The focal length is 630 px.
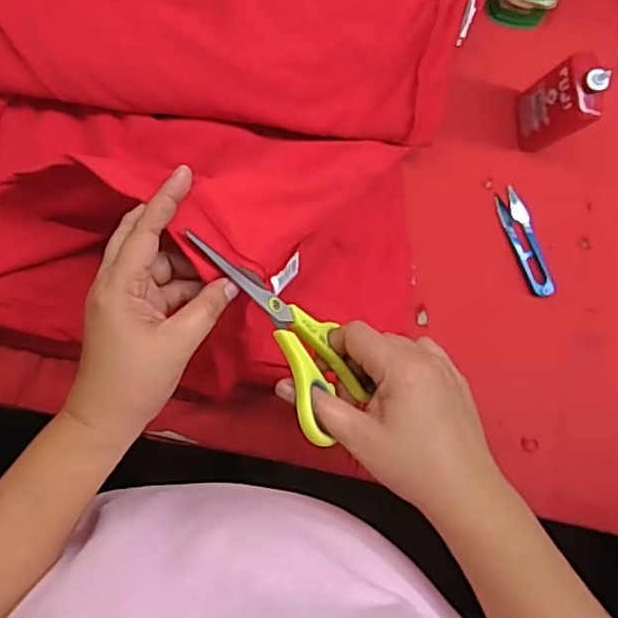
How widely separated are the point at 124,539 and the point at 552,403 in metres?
0.422

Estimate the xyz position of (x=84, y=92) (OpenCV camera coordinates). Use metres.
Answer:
(-0.187, -0.181, 0.488)

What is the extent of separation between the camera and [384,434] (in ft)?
1.361

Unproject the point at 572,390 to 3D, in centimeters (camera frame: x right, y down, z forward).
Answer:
(23.6, 7.2, 63.1)

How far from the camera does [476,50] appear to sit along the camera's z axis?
66.8 centimetres

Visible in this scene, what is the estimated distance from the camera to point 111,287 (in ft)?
1.191

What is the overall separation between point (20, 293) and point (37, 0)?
0.799ft

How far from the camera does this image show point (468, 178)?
2.039 feet

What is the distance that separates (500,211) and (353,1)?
244mm

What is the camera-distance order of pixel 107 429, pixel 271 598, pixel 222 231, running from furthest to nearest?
pixel 222 231 → pixel 107 429 → pixel 271 598

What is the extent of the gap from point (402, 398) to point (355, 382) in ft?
0.199

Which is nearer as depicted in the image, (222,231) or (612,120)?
(222,231)

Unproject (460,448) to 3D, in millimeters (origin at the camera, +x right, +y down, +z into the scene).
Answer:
(90, 85, 417)

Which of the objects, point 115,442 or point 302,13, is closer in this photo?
point 115,442

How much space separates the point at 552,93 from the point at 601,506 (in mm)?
374

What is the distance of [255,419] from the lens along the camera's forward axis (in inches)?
23.35

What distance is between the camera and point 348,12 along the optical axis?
51.0 cm

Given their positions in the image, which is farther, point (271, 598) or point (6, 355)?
point (6, 355)

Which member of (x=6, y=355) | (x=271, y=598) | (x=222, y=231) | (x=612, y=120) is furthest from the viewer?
(x=612, y=120)

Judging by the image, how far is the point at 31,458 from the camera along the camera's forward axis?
1.184ft

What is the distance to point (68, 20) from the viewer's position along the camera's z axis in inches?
18.27

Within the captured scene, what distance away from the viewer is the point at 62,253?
1.700ft

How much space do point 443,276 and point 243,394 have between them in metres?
0.217
